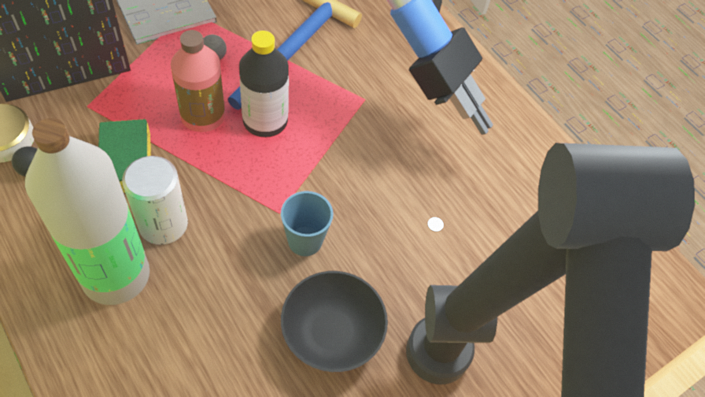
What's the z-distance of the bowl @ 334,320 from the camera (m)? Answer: 0.909
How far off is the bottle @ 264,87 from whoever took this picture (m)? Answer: 0.957
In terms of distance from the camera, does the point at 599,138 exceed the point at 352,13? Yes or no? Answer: yes
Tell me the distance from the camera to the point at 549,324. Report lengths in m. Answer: 0.937
